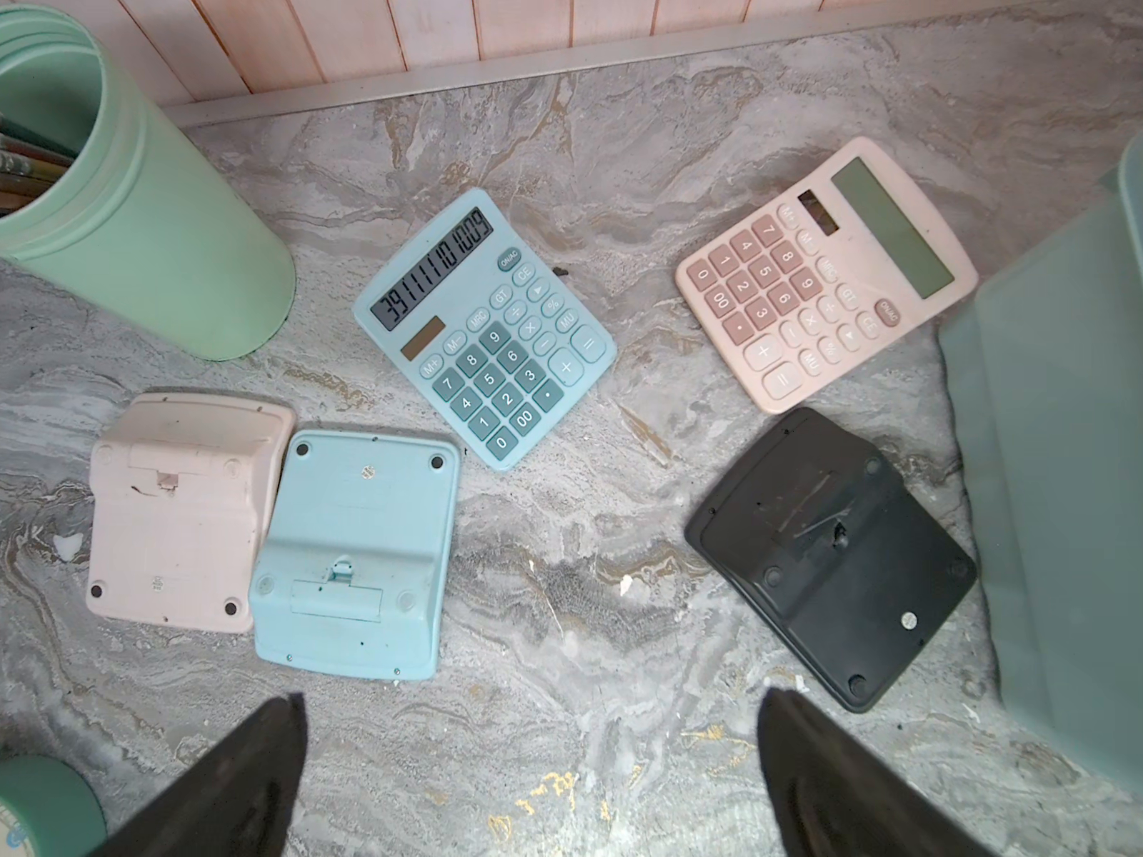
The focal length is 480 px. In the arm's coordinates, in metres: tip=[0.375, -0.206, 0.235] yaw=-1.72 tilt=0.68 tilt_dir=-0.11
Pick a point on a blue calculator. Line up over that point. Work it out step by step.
Blue calculator: pixel (469, 313)
Spot straight below the gripper: (542, 596)
Offset right in the picture ≈ -0.047 m
Offset up in the picture ≈ 0.170 m
Picture right, in the arm's axes = (cos(yaw), sin(yaw)) = (cos(-1.72), sin(-1.72)) = (-0.149, -0.989)
Picture up, in the arm's axes = (-sin(yaw), cos(yaw)) = (0.989, -0.149)
Move = offset right × picture right + offset up × picture up = -0.047 × (-0.149, -0.989) + 0.170 × (0.989, -0.149) = (0.175, 0.021) m
Goal = tip + move = (0.375, -0.206) + (0.175, 0.021) = (0.550, -0.185) m
Length of the move = √(0.175² + 0.021²) = 0.176 m
Lined up to begin with (within 0.02 m)? 0.176 ≥ 0.02, so no
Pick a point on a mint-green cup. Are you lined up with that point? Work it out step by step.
Mint-green cup: pixel (141, 233)
Spot straight below the gripper: (542, 596)
Offset right in the picture ≈ -0.198 m
Offset up in the picture ≈ 0.173 m
Picture right, in the arm's axes = (cos(yaw), sin(yaw)) = (cos(-1.72), sin(-1.72)) = (-0.149, -0.989)
Picture up, in the arm's axes = (-sin(yaw), cos(yaw)) = (0.989, -0.149)
Move = offset right × picture right + offset up × picture up = -0.198 × (-0.149, -0.989) + 0.173 × (0.989, -0.149) = (0.201, 0.170) m
Goal = tip + move = (0.375, -0.206) + (0.201, 0.170) = (0.576, -0.036) m
Length of the move = √(0.201² + 0.170²) = 0.263 m
Lined up (within 0.02 m)? 0.263 ≥ 0.02, so no
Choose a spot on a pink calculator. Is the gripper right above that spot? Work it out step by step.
Pink calculator: pixel (841, 266)
Spot straight below the gripper: (542, 596)
Offset right in the picture ≈ 0.197 m
Offset up in the picture ≈ 0.196 m
Picture right, in the arm's axes = (cos(yaw), sin(yaw)) = (cos(-1.72), sin(-1.72)) = (-0.149, -0.989)
Picture up, in the arm's axes = (-sin(yaw), cos(yaw)) = (0.989, -0.149)
Move = offset right × picture right + offset up × picture up = 0.197 × (-0.149, -0.989) + 0.196 × (0.989, -0.149) = (0.164, -0.224) m
Goal = tip + move = (0.375, -0.206) + (0.164, -0.224) = (0.539, -0.430) m
Length of the move = √(0.164² + (-0.224)²) = 0.278 m
Lined up (within 0.02 m)? 0.278 ≥ 0.02, so no
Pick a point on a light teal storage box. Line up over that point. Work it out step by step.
Light teal storage box: pixel (1084, 349)
Spot straight below the gripper: (542, 596)
Offset right in the picture ≈ 0.252 m
Offset up in the picture ≈ 0.112 m
Picture right, in the arm's axes = (cos(yaw), sin(yaw)) = (cos(-1.72), sin(-1.72)) = (-0.149, -0.989)
Picture up, in the arm's axes = (-sin(yaw), cos(yaw)) = (0.989, -0.149)
Move = offset right × picture right + offset up × picture up = 0.252 × (-0.149, -0.989) + 0.112 × (0.989, -0.149) = (0.073, -0.266) m
Goal = tip + move = (0.375, -0.206) + (0.073, -0.266) = (0.448, -0.472) m
Length of the move = √(0.073² + (-0.266)²) = 0.276 m
Lined up to begin with (within 0.02 m)? 0.276 ≥ 0.02, so no
